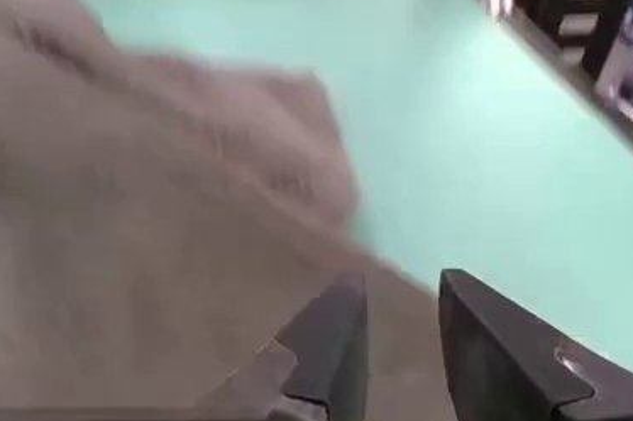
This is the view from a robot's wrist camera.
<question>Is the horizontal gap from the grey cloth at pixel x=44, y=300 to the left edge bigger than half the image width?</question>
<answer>no</answer>
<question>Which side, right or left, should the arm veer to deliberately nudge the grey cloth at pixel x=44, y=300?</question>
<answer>left</answer>
